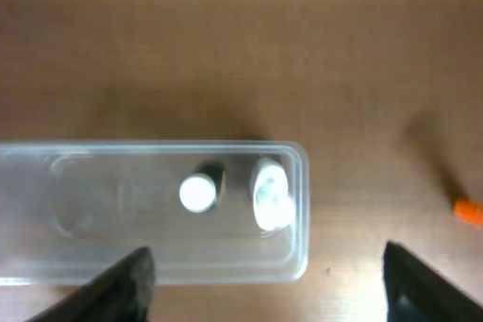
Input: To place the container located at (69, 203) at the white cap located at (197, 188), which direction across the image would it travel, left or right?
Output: right
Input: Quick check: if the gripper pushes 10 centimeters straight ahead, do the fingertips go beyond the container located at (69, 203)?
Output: no
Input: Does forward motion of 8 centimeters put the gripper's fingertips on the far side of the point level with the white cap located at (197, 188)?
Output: no
